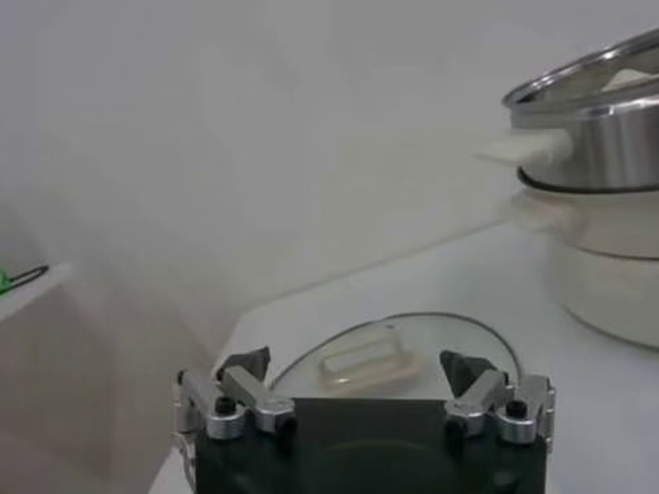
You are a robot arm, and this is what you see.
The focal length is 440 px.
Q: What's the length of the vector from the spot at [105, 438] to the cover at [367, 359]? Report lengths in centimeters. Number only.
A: 79
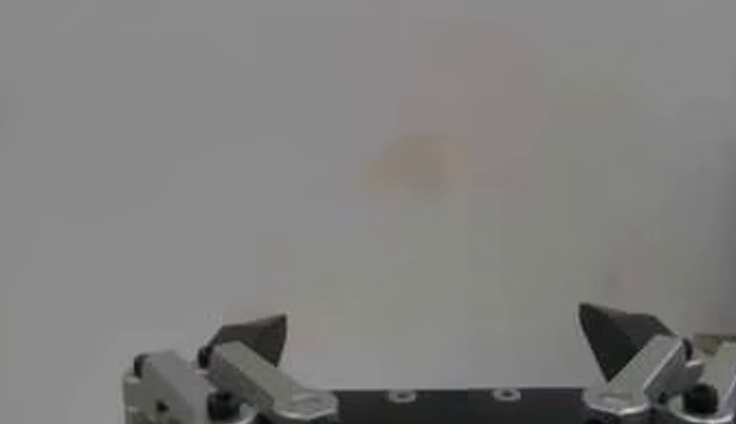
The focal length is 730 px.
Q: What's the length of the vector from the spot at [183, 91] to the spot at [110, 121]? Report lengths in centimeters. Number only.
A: 8
